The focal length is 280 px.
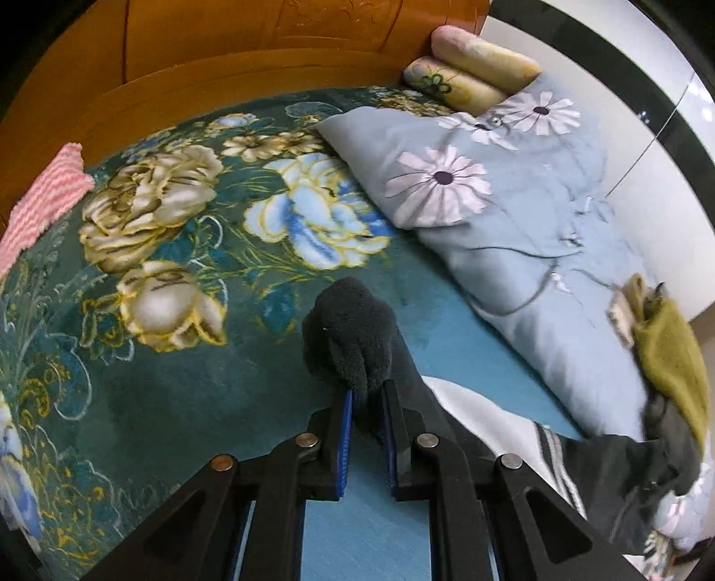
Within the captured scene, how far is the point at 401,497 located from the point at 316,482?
2.3 centimetres

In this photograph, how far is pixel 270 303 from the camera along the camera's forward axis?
0.24 meters

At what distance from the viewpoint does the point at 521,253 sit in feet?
0.95

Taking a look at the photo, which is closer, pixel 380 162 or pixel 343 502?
pixel 343 502

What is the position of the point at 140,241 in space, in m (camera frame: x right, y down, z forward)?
(-0.243, -0.078, 0.220)

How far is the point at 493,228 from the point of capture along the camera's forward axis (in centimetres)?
28.4

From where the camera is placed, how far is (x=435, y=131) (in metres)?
0.35

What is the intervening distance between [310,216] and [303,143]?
0.575 ft

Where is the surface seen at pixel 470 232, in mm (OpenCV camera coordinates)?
(120, -88, 277)

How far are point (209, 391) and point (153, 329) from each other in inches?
3.15

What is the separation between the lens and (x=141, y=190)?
0.815ft

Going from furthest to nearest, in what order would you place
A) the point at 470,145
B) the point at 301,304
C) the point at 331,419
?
the point at 470,145 > the point at 301,304 > the point at 331,419

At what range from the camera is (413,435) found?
79mm

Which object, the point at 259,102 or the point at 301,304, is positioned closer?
the point at 301,304

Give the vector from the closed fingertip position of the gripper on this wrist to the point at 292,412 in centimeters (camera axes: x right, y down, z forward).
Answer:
(-5.3, 4.3, 6.8)

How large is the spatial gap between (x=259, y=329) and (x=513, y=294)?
0.26 meters

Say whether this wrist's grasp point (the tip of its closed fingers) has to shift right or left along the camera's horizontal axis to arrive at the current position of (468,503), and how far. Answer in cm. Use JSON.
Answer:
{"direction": "right", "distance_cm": 2.4}

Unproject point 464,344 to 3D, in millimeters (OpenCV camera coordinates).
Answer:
(106, 34, 269)

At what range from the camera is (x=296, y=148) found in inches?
14.07

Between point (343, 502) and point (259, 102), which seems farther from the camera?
point (259, 102)

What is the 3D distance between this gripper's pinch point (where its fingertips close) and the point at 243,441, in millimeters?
118

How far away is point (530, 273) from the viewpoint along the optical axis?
28.0 centimetres

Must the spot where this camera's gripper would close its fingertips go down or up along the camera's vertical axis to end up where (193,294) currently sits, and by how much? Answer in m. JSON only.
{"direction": "up", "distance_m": 0.051}

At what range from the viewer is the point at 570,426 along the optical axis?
0.825ft

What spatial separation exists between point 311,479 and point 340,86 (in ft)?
2.67

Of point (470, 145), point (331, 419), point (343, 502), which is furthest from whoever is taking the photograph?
point (470, 145)

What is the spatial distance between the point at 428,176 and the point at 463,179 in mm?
52
